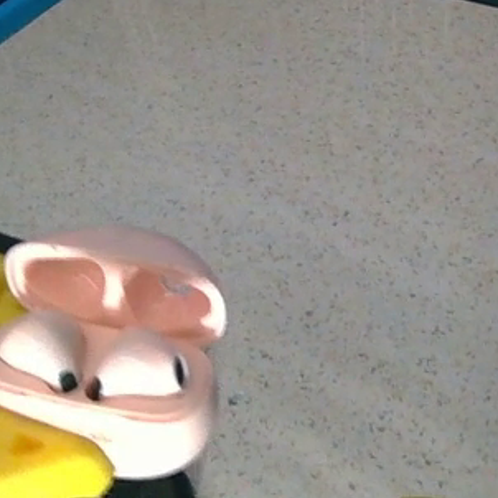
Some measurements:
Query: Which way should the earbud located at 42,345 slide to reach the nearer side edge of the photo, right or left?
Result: left
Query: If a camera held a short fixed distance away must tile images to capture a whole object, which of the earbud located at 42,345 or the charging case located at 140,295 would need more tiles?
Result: the charging case
